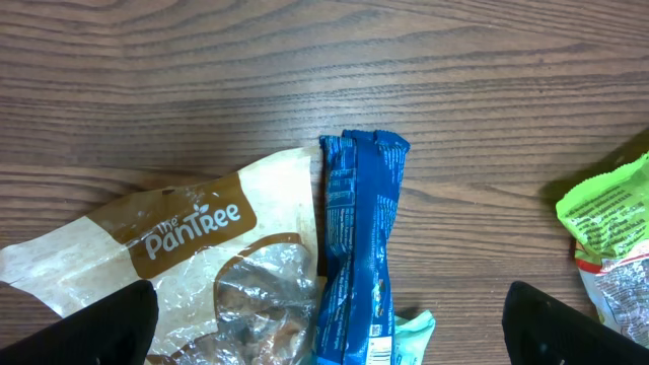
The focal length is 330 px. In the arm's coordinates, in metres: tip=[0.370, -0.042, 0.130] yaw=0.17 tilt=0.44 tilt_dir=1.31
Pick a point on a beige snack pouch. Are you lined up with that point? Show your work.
Beige snack pouch: pixel (213, 238)
Going straight down, the gripper lands at: (289, 228)
Gap right in the image ≈ -0.044 m
Gap up in the image ≈ -0.003 m
Image right, in the arm's axes = (cos(yaw), sin(yaw)) = (cos(0.17), sin(0.17)) = (0.986, 0.169)
Image up, in the arm's axes = (-sin(yaw), cos(yaw)) = (-0.169, 0.986)
Move = gap right × image right + gap up × image up = -0.044 × (0.986, 0.169) + (-0.003) × (-0.169, 0.986) = (-0.043, -0.010) m
Goal = tip + move = (0.370, -0.042) + (-0.043, -0.010) = (0.327, -0.052) m
Distance to move = √((-0.043)² + (-0.010)²) = 0.044 m
Lined up (within 0.02 m)? 0.044 ≥ 0.02, so no
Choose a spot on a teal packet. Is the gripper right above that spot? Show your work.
Teal packet: pixel (413, 331)
Going straight down, the gripper lands at: (289, 228)
Gap right in the image ≈ 0.089 m
Gap up in the image ≈ -0.079 m
Image right, in the arm's axes = (cos(yaw), sin(yaw)) = (cos(0.17), sin(0.17)) = (0.986, 0.169)
Image up, in the arm's axes = (-sin(yaw), cos(yaw)) = (-0.169, 0.986)
Move = gap right × image right + gap up × image up = 0.089 × (0.986, 0.169) + (-0.079) × (-0.169, 0.986) = (0.101, -0.063) m
Goal = tip + move = (0.370, -0.042) + (0.101, -0.063) = (0.471, -0.105) m
Distance to move = √(0.101² + (-0.063)²) = 0.119 m
Lined up (within 0.02 m)? 0.119 ≥ 0.02, so no
